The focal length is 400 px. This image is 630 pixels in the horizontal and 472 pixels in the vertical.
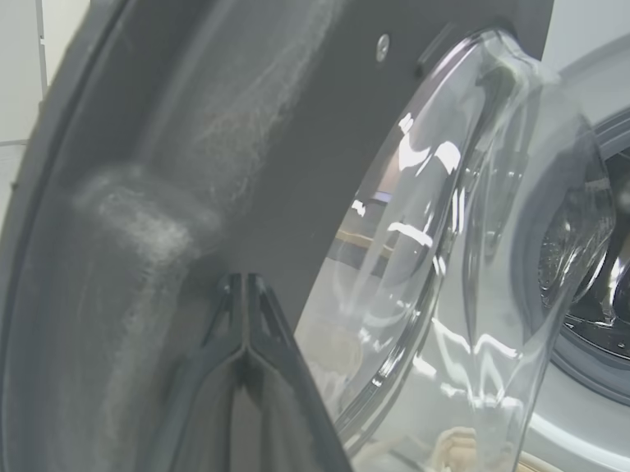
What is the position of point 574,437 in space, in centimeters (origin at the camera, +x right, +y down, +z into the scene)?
(30.4, 23.9, 51.6)

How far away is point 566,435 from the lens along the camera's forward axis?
517 millimetres

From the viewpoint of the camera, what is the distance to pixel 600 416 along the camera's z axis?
1.633ft

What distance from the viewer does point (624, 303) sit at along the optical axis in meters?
0.756

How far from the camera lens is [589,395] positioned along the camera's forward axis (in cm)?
49.7

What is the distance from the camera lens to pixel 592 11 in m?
0.367

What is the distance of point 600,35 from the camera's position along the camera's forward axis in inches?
14.60

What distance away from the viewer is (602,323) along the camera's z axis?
77.8cm

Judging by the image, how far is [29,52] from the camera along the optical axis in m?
1.319

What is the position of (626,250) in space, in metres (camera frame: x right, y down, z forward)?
(0.507, 0.025, 0.738)

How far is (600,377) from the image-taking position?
485mm
